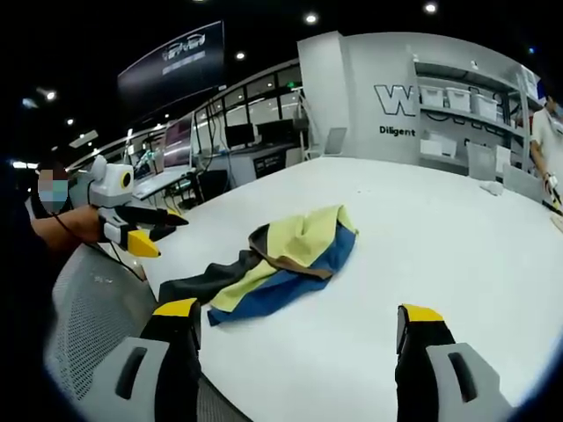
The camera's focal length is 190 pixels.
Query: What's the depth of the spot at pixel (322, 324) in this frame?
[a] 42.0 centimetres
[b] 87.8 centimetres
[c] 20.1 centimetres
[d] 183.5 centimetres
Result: c
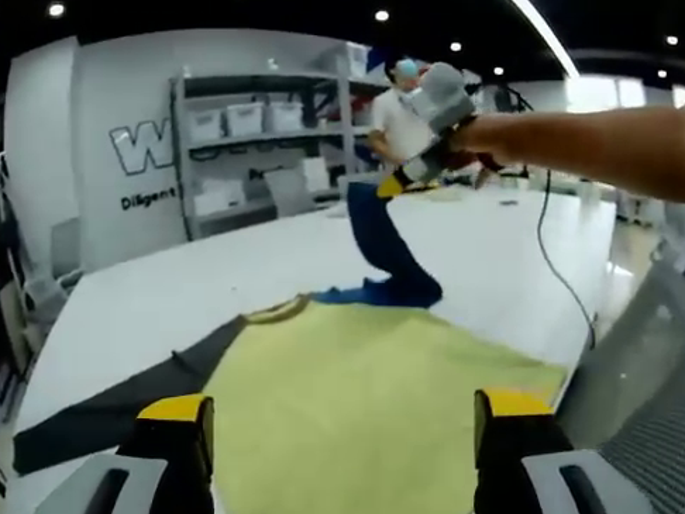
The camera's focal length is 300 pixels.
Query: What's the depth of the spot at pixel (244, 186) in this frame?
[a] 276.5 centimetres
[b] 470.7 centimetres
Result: a
